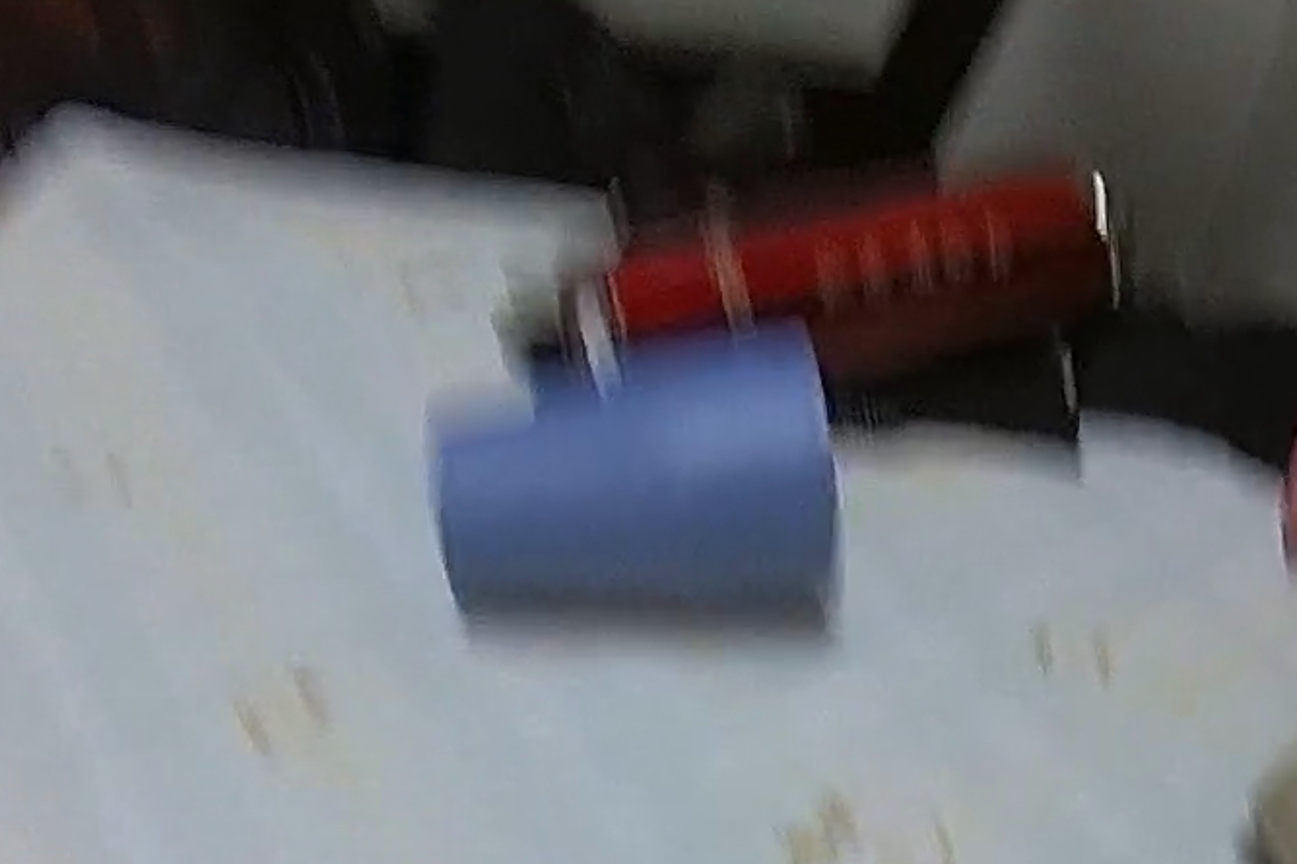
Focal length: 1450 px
* **the blue cup at pixel <682, 480> width (real) (inches):** 2.6
* **the blue cup at pixel <682, 480> longest visible dimension (inches):** 4.0
* **depth of the blue cup at pixel <682, 480> (inches):** 14.4
